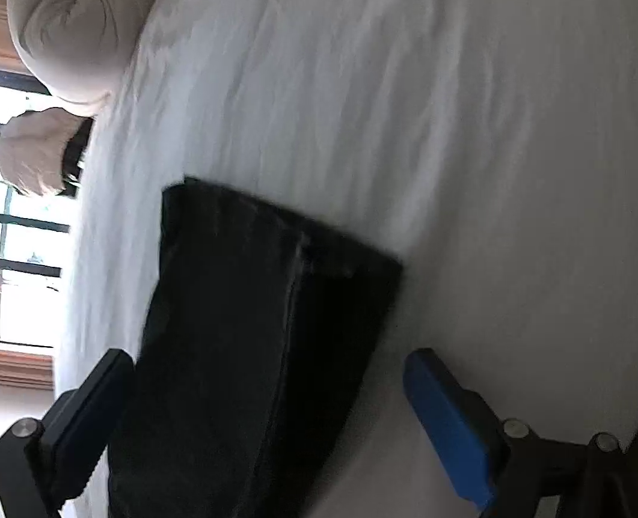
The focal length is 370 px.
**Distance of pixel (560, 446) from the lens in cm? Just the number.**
6.7

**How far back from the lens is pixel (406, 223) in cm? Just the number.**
12.8

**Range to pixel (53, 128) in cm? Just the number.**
182.0

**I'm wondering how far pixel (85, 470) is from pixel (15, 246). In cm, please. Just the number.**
326.8

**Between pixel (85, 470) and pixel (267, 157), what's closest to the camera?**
pixel (85, 470)

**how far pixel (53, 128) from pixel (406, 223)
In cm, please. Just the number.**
251.6

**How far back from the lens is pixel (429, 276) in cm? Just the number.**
11.9

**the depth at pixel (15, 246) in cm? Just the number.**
231.0

